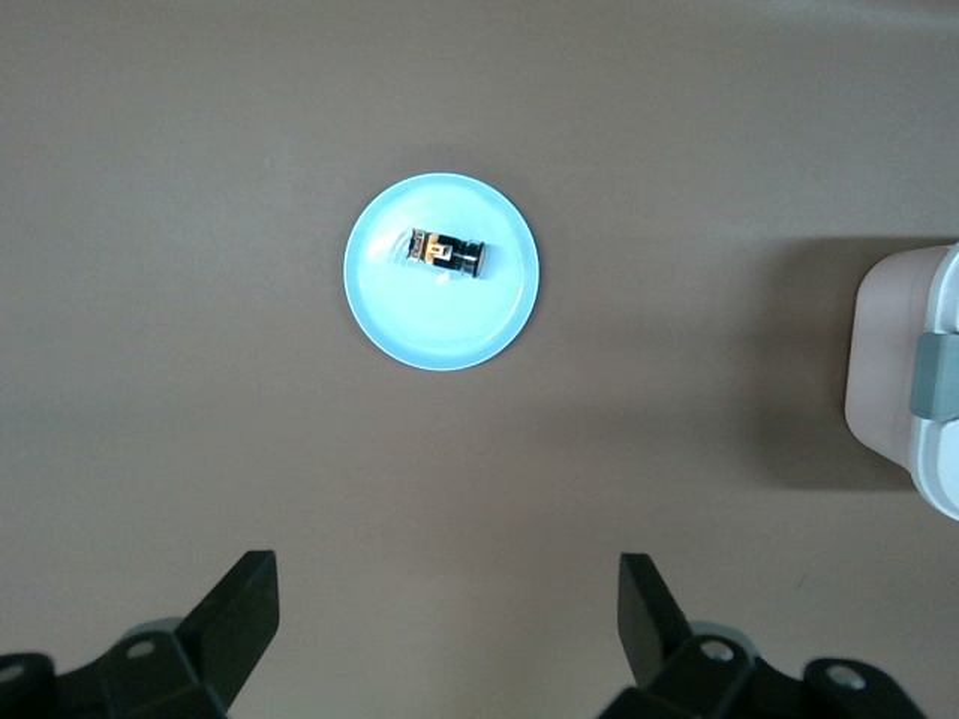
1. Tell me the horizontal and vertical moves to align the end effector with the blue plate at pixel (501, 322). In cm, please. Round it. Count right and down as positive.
3, -7
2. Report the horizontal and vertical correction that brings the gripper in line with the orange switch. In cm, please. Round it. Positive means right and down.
-3, -13
